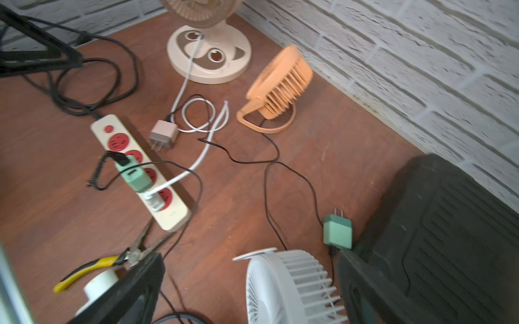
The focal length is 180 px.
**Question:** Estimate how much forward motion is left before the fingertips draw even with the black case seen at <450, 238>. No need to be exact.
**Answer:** approximately 13 cm

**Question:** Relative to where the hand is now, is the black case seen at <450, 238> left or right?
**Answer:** right

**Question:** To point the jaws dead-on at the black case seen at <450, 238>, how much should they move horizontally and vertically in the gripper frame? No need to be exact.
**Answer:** right 30 cm and down 13 cm

